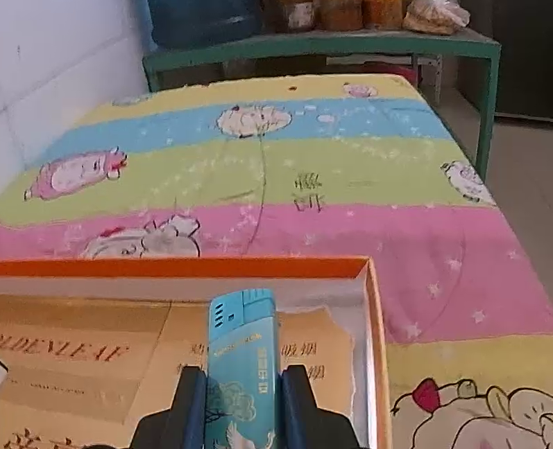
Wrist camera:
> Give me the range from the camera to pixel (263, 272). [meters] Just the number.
0.223
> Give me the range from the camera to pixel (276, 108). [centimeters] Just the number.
51.1
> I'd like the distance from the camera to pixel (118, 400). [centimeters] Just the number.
18.3
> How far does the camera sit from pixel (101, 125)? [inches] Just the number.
21.4
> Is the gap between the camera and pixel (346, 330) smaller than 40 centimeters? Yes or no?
yes
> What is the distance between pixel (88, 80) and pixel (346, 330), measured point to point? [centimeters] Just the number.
64.8
